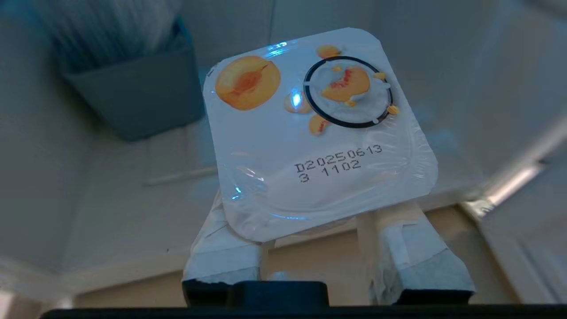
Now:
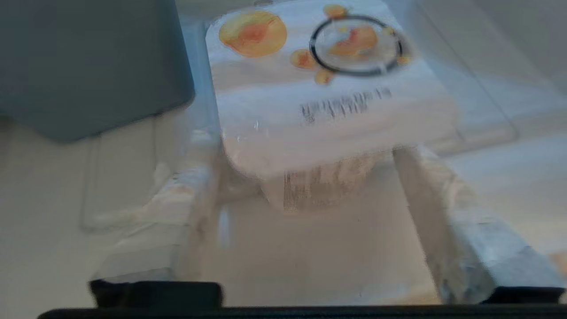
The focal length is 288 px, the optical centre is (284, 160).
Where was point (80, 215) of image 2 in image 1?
[143, 187]
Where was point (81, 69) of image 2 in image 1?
[149, 108]
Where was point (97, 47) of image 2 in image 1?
[159, 96]
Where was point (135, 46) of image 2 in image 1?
[178, 96]
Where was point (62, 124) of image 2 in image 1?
[133, 138]
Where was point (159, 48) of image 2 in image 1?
[190, 97]
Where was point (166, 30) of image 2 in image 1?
[194, 87]
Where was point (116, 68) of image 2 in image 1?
[166, 107]
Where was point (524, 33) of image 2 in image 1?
[406, 85]
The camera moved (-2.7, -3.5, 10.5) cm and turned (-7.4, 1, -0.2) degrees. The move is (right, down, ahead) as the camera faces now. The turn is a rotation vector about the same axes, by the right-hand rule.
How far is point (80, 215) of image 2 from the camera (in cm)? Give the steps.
In image 1: (143, 187)
Lens distortion: small
Corrected for the turn = (143, 187) rotated by (7.4, -1, 0.2) degrees = (137, 149)
Shift in y = 149 - 215 = -66 px
Pixels from centre = 149 - 160 = -11 px
Depth = (focal length · move down - pixels from centre · move ahead) / shift = (288 · (-3.5) - (-11) · 10.5) / (-66) = (-1008 - (-115.5)) / (-66) = -892.5 / (-66) = 13.5 cm
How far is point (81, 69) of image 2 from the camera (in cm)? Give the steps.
In image 1: (149, 108)
Lens distortion: small
Corrected for the turn = (149, 108) rotated by (7.4, -1, 0.2) degrees = (138, 67)
Shift in x = 138 - 81 = 57 px
Pixels from centre = 138 - 284 = -146 px
Depth = (focal length · move right - pixels from centre · move ahead) / shift = (288 · (-2.7) - (-146) · 10.5) / 57 = (-777.6 - (-1533)) / 57 = 755.4 / 57 = 13.3 cm
